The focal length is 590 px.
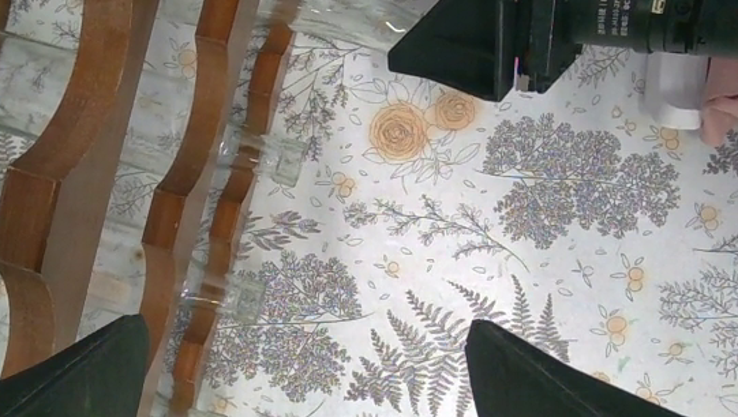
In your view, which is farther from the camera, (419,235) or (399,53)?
(419,235)

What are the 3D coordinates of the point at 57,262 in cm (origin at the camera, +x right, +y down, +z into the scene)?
(-9.3, 1.6, 16.6)

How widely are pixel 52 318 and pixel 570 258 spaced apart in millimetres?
335

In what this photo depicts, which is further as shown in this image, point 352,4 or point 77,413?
point 352,4

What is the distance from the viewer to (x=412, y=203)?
16.20 inches

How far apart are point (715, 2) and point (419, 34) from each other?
0.14 metres

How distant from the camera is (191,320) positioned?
15.38 inches

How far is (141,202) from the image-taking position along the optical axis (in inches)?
16.09

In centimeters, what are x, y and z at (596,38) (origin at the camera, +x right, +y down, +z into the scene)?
(10.7, -8.0, 29.4)

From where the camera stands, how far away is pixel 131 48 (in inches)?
6.86

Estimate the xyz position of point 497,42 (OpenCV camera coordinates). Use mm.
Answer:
(62, -81, 302)

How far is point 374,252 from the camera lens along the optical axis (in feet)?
1.35

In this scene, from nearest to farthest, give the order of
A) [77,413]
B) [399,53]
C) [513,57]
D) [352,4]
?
[77,413]
[513,57]
[399,53]
[352,4]

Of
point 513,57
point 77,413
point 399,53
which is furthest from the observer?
point 399,53

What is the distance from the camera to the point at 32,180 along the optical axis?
0.524 feet

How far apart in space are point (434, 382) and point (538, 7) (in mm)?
250

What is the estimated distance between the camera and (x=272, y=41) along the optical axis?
40.2 centimetres

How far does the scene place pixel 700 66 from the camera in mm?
386

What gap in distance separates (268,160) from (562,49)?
0.20m

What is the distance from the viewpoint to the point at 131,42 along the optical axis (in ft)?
0.57

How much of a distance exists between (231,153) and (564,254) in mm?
237

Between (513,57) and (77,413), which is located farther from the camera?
(513,57)

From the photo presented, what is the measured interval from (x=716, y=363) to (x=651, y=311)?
0.185 ft
